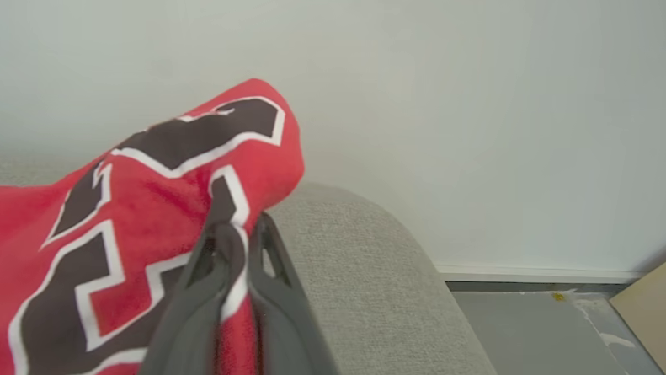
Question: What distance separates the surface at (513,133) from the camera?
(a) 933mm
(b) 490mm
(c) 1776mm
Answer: b

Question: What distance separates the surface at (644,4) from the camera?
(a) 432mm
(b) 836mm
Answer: a

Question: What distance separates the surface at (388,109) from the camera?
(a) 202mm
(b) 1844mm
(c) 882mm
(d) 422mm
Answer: d

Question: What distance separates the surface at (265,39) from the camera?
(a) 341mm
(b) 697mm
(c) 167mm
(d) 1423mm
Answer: a

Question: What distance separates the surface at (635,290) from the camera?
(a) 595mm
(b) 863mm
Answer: b

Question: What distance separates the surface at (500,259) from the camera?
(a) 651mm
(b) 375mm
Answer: a

